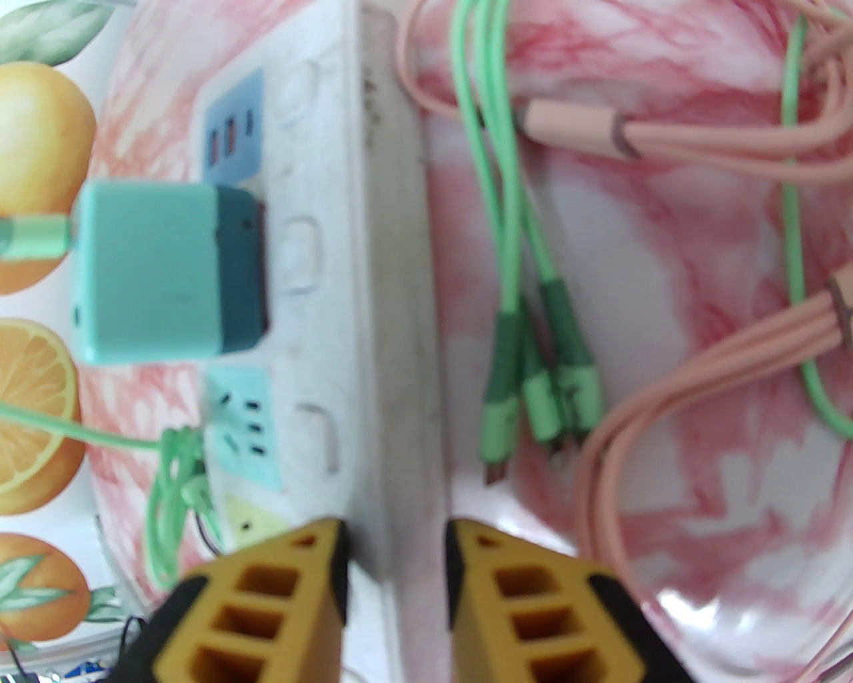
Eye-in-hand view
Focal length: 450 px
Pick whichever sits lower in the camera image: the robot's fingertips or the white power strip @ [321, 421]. The robot's fingertips.
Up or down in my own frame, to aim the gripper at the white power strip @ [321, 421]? Up.
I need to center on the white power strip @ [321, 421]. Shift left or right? Left.
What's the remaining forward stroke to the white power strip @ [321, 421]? 1.6 centimetres.
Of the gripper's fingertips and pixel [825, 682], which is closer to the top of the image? The gripper's fingertips.
